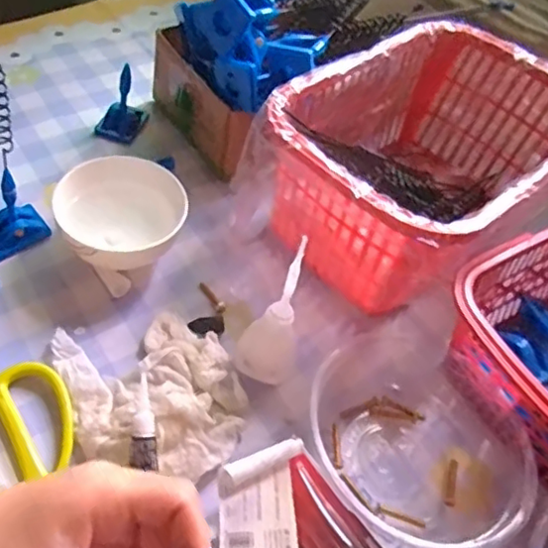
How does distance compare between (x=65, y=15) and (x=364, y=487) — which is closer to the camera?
(x=364, y=487)

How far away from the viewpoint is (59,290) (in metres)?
0.388

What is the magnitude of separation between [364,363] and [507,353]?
3.47 inches

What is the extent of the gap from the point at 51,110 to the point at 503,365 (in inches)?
15.89

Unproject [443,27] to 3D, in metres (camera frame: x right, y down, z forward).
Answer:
(0.130, -0.194, 0.482)

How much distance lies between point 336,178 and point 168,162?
0.183 meters

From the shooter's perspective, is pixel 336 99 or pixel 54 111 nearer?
pixel 336 99

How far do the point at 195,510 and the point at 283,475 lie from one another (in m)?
0.100

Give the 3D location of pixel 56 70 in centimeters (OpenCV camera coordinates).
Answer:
(-20.5, -19.2, 53.4)

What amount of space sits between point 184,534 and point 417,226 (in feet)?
0.632

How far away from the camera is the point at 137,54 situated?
0.574 meters

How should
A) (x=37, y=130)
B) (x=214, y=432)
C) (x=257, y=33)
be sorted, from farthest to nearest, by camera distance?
(x=37, y=130), (x=257, y=33), (x=214, y=432)

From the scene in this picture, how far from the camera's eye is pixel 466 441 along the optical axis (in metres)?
0.394

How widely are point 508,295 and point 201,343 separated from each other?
8.21 inches

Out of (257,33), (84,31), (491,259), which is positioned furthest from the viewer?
(84,31)

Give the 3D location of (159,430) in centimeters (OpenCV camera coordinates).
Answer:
(-6.3, 8.4, 32.8)

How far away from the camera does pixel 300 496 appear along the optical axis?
13.07 inches

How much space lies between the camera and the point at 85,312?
1.268ft

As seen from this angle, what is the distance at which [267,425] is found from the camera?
37.1 cm

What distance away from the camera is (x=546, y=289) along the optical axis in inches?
18.10

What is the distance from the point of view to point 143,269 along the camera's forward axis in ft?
1.355

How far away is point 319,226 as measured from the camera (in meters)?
0.392

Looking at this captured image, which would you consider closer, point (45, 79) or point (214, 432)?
point (214, 432)
